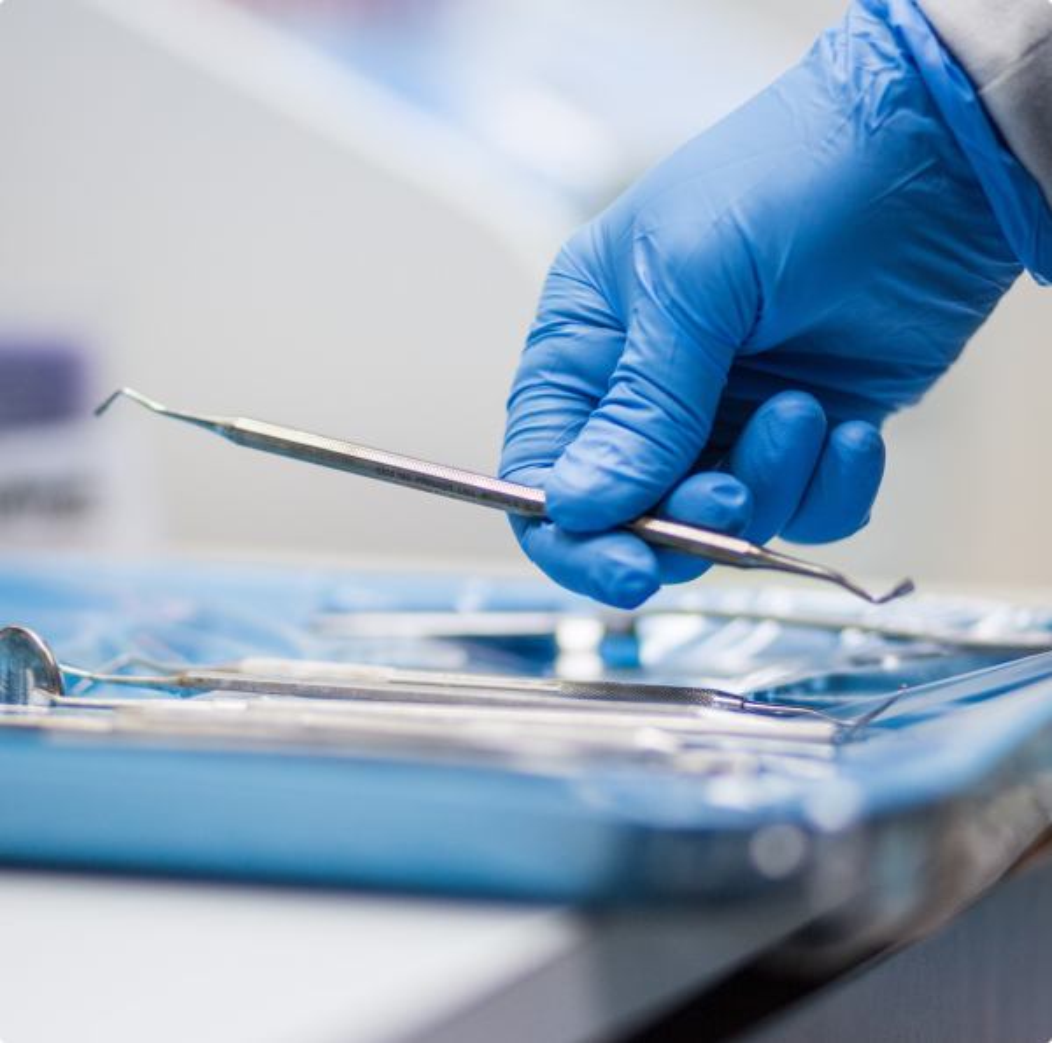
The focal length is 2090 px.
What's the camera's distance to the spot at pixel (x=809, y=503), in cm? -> 48.0 centimeters
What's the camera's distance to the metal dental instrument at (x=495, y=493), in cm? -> 43.0 centimeters
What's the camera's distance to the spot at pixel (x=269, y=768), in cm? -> 32.8 centimeters
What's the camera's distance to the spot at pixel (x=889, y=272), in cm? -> 48.0 centimeters
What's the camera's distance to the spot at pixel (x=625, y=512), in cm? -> 44.2 centimeters
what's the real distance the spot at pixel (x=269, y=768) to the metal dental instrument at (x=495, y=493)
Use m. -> 0.116 meters
